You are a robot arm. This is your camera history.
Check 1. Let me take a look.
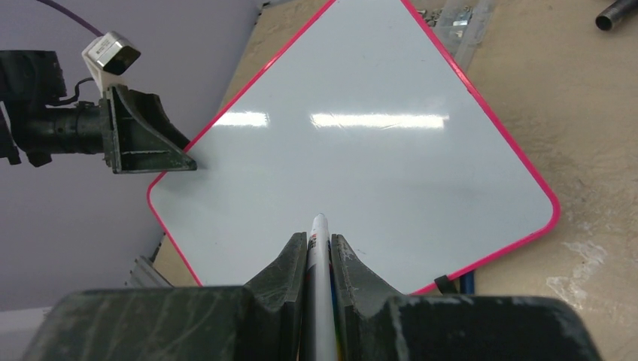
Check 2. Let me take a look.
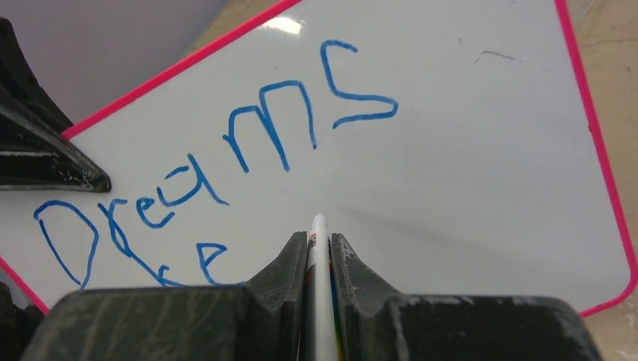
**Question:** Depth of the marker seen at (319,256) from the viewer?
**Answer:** Around 11.7cm

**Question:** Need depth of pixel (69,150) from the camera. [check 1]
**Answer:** Around 37.9cm

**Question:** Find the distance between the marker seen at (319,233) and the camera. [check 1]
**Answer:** Around 13.6cm

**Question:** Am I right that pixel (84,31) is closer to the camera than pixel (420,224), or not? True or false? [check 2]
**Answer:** False

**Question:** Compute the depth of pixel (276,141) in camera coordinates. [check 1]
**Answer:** Around 36.4cm

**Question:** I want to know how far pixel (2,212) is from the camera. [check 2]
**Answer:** Around 23.0cm

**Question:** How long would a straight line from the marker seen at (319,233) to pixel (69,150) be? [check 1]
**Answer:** Around 38.9cm

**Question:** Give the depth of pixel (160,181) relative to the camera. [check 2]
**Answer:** Around 22.3cm

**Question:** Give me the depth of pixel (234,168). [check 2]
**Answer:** Around 21.9cm

